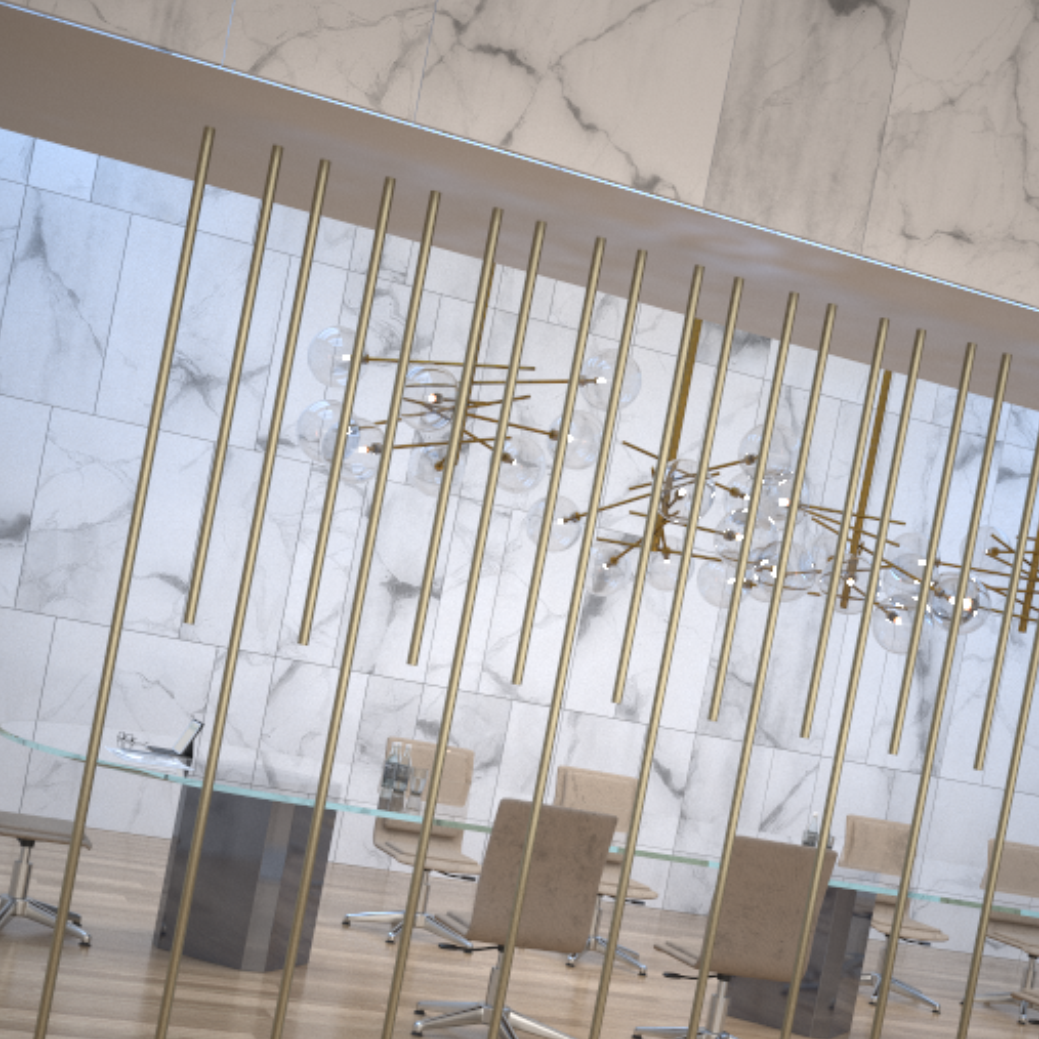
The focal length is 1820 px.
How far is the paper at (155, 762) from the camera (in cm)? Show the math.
Edge pixels: (113, 756), (188, 766)
Physical size: about 30.6 cm
Size in the image = sqrt((188 - 113)^2 + (766 - 756)^2) = 76 px
Distance = focal length * physical size / size in the image = 1820 * 30.6 / 76 = 732.8 cm
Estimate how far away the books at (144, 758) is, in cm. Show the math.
Edge pixels: (114, 755), (180, 758)
Physical size: about 27.2 cm
Size in the image = sqrt((180 - 114)^2 + (758 - 755)^2) = 66 px
Distance = focal length * physical size / size in the image = 1820 * 27.2 / 66 = 750.1 cm
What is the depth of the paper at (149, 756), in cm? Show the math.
Edge pixels: (113, 753), (182, 759)
Physical size: about 28.9 cm
Size in the image = sqrt((182 - 113)^2 + (759 - 753)^2) = 69 px
Distance = focal length * physical size / size in the image = 1820 * 28.9 / 69 = 762.3 cm
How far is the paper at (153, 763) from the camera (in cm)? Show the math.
Edge pixels: (116, 756), (191, 765)
Physical size: about 30.7 cm
Size in the image = sqrt((191 - 116)^2 + (765 - 756)^2) = 76 px
Distance = focal length * physical size / size in the image = 1820 * 30.7 / 76 = 735.2 cm
